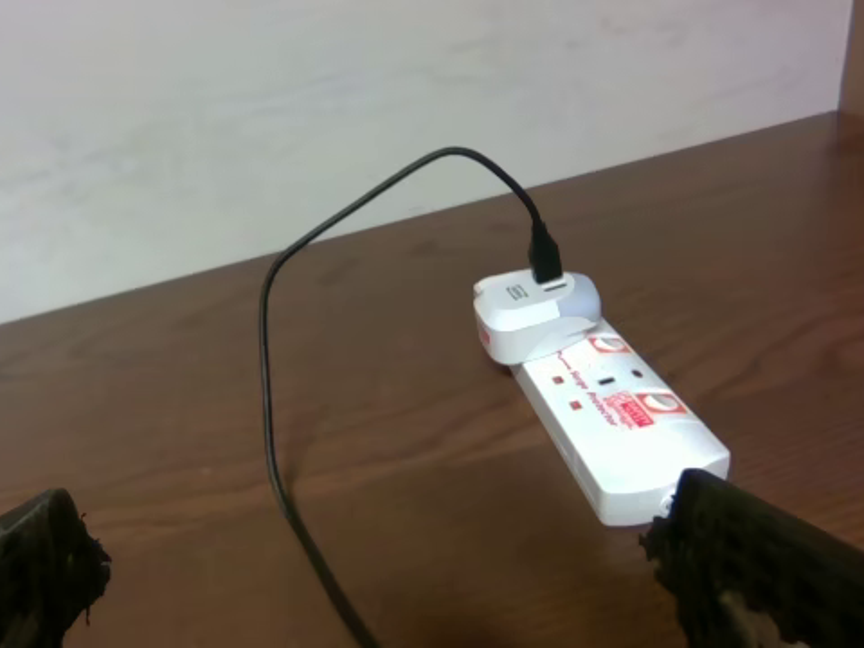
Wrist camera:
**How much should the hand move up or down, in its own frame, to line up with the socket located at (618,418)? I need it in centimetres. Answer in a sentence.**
The gripper's vertical error to the socket located at (618,418), expressed in its own frame, is 9.0 centimetres down.

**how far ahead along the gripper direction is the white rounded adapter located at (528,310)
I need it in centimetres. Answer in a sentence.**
The along-axis distance from the fingertips to the white rounded adapter located at (528,310) works out to 23.2 centimetres.

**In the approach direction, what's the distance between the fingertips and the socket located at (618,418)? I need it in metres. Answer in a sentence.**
For the fingertips to be even with the socket located at (618,418), the arm must advance 0.167 metres.

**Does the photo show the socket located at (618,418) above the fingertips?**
Yes.

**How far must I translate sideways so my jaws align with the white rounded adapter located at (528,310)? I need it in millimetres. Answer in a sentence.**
Relative to the jaws, the side-to-side position of the white rounded adapter located at (528,310) is 93 millimetres right.

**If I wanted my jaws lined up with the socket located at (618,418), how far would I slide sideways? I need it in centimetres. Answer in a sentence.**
Measured sideways from the fingers, the position of the socket located at (618,418) is 12.5 centimetres right.

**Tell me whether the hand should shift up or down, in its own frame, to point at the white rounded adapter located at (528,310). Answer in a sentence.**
In the gripper's frame, pointing straight at the white rounded adapter located at (528,310) requires the gripper to move down.

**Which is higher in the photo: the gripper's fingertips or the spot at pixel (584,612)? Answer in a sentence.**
In the photo, the gripper's fingertips appear higher than the spot at pixel (584,612).

